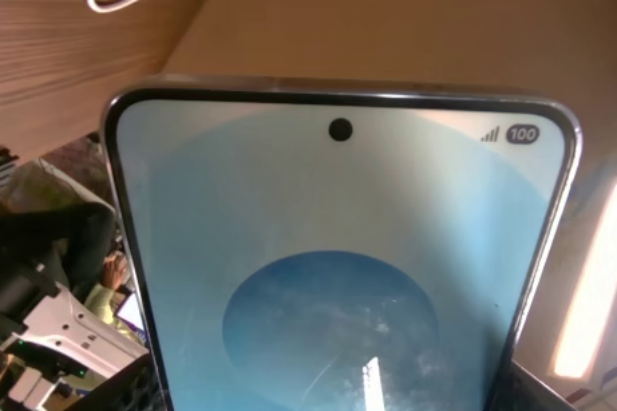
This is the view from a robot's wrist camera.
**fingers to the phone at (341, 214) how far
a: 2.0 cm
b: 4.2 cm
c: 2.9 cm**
b: 4.2 cm

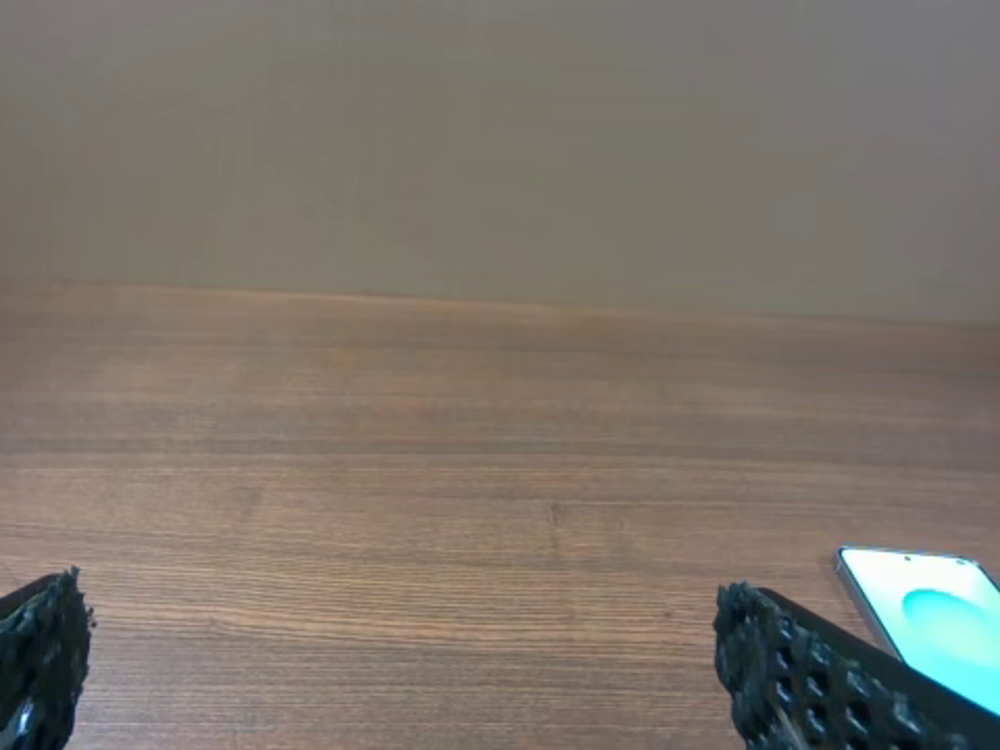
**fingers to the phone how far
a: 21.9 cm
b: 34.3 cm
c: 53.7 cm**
b: 34.3 cm

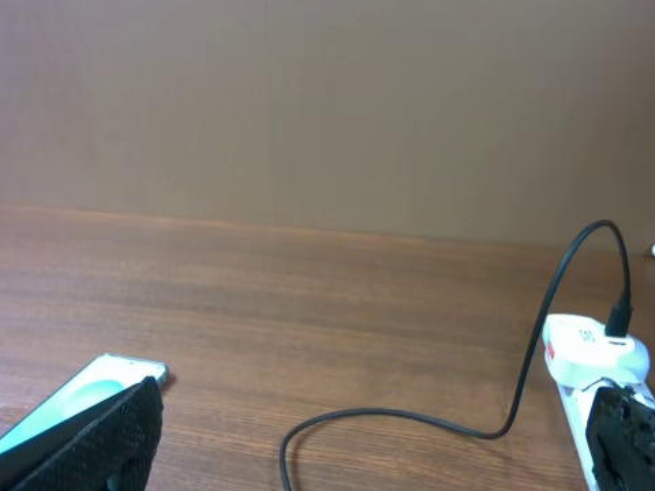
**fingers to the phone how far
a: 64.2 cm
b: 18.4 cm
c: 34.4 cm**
c: 34.4 cm

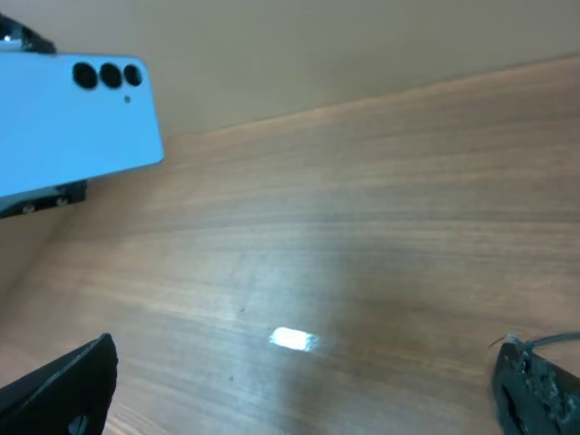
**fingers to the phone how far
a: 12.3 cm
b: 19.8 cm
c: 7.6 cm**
b: 19.8 cm

